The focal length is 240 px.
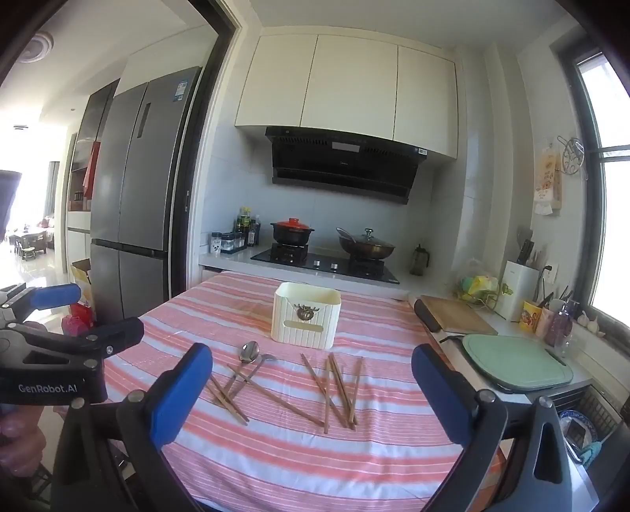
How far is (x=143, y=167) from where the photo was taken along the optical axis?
91.3 cm

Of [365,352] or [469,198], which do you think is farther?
[469,198]

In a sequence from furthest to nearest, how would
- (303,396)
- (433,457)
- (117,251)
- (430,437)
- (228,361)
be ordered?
(117,251) > (228,361) > (303,396) > (430,437) > (433,457)

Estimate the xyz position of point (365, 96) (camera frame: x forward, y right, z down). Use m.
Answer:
(0.954, 0.271, -0.878)

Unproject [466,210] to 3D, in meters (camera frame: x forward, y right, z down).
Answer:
(0.916, 0.711, -0.281)

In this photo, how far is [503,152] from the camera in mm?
736

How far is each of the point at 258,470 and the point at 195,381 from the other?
0.24 metres

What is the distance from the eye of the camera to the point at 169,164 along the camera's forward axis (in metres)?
0.90

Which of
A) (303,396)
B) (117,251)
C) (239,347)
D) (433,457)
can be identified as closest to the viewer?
(433,457)

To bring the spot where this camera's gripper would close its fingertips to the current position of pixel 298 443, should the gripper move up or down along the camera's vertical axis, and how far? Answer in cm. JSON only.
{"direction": "down", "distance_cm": 19.8}

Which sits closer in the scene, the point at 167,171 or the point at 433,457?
the point at 433,457

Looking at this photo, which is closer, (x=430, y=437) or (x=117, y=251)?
(x=430, y=437)

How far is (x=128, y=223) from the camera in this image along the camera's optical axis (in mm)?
1003

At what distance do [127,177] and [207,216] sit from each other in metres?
0.55

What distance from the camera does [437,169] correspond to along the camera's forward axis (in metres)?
1.12

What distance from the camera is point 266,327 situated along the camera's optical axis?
0.57 metres

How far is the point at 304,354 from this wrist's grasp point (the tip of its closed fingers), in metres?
0.39

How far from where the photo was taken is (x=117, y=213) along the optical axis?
39.07 inches

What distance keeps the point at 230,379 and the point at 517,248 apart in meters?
1.14

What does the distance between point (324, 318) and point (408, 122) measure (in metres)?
1.05

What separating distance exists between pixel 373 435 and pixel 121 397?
1.335ft

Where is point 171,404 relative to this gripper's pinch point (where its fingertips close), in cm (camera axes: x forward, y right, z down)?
(-6.1, -5.3, 1.2)

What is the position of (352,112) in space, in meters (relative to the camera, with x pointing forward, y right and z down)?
(0.989, 0.202, -0.785)

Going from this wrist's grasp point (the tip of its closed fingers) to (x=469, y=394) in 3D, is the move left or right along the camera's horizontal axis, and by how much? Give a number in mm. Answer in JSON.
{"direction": "right", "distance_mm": 57}

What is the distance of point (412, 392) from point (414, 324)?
0.968 ft

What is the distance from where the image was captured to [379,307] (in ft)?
2.47

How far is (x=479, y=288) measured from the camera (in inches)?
31.39
